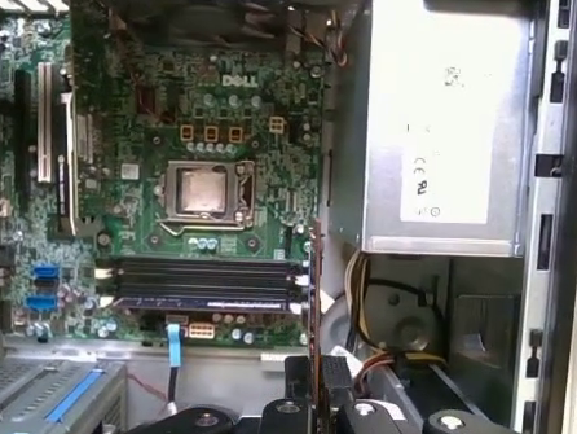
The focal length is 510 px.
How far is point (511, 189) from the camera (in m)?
0.25
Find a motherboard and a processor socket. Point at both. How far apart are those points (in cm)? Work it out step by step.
Motherboard: at (161, 166), depth ≈ 39.1 cm
Processor socket: at (210, 193), depth ≈ 38.7 cm
Offset in the image plane ≈ 4.4 cm
Depth offset = 39.1 − 38.7 = 0.4 cm
Distance = √(offset in the image plane² + depth offset²) = √(4.4² + 0.4²) = 4.4 cm
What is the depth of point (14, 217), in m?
0.39
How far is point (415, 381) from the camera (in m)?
0.34
